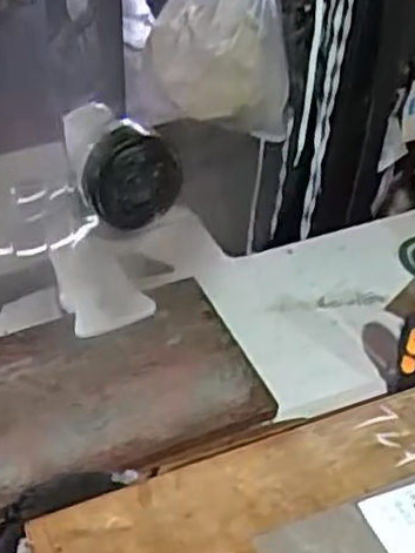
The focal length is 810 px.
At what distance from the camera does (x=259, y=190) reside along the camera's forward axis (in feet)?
4.009

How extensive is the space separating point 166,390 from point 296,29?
18.57 inches

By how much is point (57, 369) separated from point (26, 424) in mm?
72

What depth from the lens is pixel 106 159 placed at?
0.622m

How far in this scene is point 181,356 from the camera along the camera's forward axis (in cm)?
78.2

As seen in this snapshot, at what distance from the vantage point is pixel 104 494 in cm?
63.9

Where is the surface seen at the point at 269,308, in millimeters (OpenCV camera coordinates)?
(64, 35, 876)

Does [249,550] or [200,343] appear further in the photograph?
[200,343]

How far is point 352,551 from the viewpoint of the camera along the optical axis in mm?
623

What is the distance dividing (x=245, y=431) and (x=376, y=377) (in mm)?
154

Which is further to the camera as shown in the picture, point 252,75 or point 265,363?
point 252,75

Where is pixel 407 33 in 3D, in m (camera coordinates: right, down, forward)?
(0.219, -0.266, 1.006)

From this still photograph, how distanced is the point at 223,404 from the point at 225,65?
1.272ft

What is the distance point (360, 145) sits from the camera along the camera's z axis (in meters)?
1.095

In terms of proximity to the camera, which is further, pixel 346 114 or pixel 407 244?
pixel 346 114

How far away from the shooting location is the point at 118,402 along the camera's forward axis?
73.0 centimetres

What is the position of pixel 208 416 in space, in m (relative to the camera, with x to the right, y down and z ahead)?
(0.001, 0.126, 0.730)

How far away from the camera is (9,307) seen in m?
0.855

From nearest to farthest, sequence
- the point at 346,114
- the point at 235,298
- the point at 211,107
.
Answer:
the point at 235,298
the point at 211,107
the point at 346,114

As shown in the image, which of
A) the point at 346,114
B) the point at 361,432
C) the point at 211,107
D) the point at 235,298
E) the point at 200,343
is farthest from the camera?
the point at 346,114

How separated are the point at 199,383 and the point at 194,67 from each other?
1.222ft

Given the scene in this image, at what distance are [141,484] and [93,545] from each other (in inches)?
2.64

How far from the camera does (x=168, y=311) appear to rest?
81.9 cm
